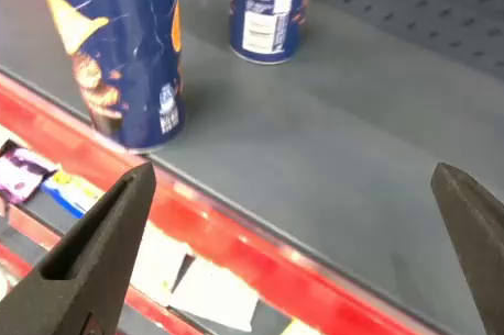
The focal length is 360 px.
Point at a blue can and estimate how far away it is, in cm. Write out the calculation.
Pixel: (266, 10)
Edge pixels: (230, 26), (299, 26)
Span in pixels = 299 - 230 = 69 px
Physical span ≈ 6.0 cm
Depth = focal length * physical span / span in pixels = 360 * 6.0 / 69 = 31.3 cm
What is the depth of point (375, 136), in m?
0.291
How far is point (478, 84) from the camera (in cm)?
36.2
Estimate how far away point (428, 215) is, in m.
0.252
